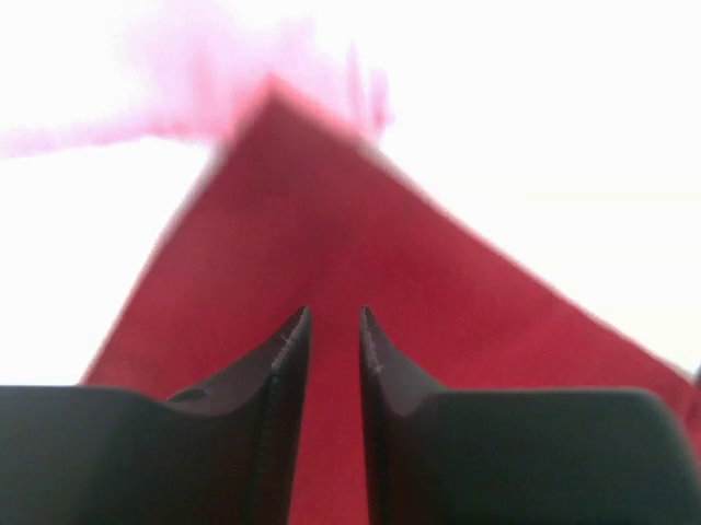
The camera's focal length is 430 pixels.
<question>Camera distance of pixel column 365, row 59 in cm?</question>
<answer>18.3cm</answer>
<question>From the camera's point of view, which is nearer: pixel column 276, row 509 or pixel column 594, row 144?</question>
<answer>Pixel column 276, row 509</answer>
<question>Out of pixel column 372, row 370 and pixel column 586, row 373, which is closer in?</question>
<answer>Pixel column 372, row 370</answer>
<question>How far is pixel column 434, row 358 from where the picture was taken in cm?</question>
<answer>24.5cm</answer>
